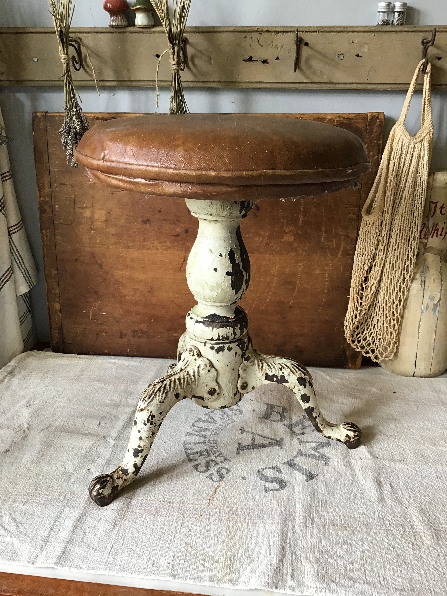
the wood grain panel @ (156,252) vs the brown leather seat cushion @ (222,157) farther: wood grain panel
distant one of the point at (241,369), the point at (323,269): point at (323,269)
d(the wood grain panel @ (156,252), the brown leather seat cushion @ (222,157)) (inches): 19.8
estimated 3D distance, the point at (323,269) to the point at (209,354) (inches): 13.4
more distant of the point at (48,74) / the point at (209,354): point at (48,74)
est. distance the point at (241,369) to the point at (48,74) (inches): 23.2
